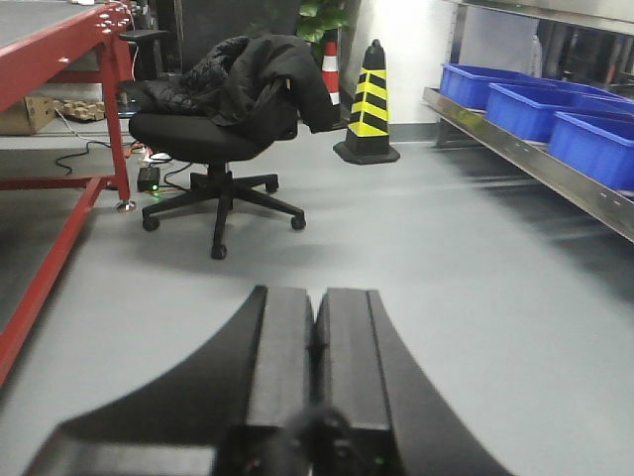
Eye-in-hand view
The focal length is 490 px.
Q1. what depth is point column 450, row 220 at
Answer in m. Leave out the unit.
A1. 2.14

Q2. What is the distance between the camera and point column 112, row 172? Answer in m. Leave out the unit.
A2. 2.37

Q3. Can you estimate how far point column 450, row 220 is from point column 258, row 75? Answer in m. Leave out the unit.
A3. 1.08

